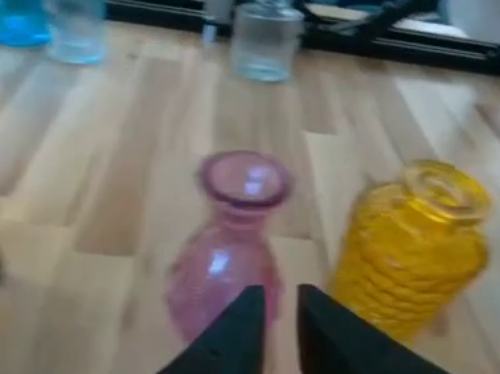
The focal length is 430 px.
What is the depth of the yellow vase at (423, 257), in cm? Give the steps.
Actual span ≈ 6.9 cm
Opposite edges: (361, 195), (458, 292)
Span in pixels = √((458 − 361)² + (292 − 195)²) = 137 px
Distance from the camera = focal length × actual span / span in pixels = 430 × 6.9 / 137 = 21.7 cm
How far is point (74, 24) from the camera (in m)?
0.42
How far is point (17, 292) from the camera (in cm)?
24.5
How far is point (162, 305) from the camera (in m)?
0.25
